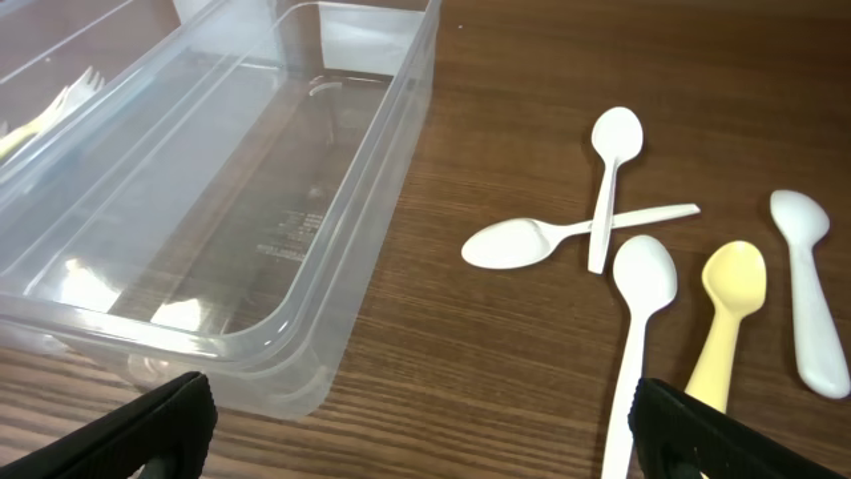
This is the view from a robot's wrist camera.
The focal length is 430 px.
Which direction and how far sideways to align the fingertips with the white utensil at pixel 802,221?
244 millimeters to the right
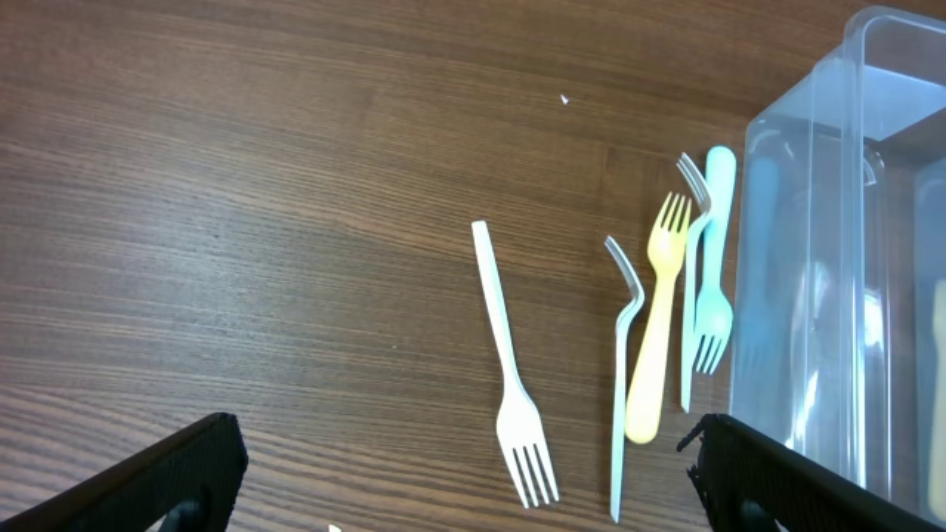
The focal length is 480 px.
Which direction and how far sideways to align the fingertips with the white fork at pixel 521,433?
28 millimeters to the right
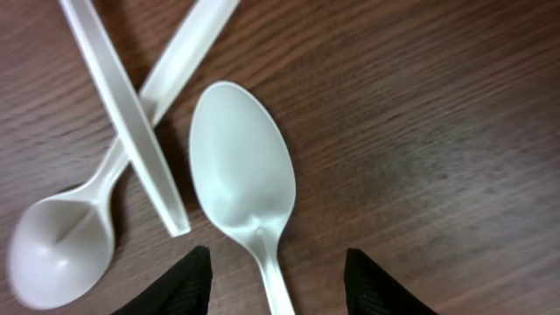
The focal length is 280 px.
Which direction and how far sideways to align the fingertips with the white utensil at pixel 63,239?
84 millimeters to the left
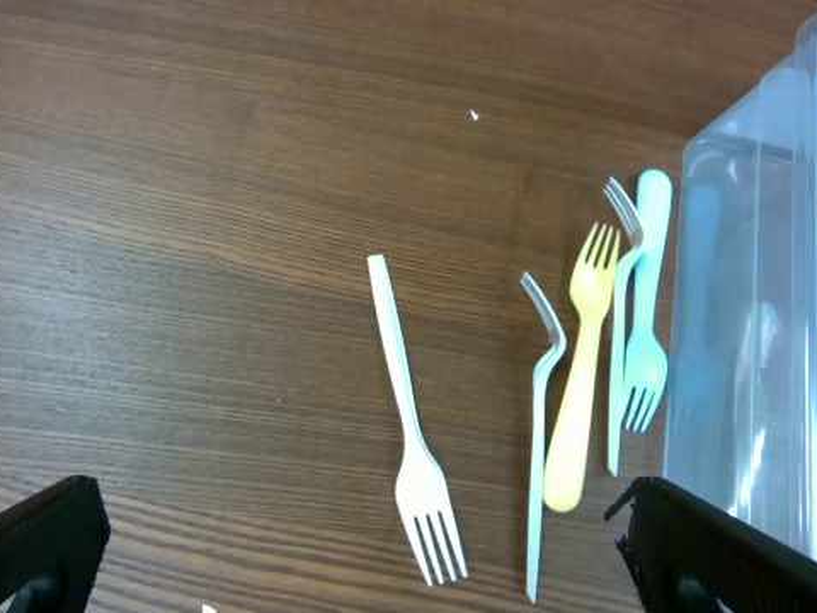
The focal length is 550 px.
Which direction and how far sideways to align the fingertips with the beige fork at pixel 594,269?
129 millimeters to the right
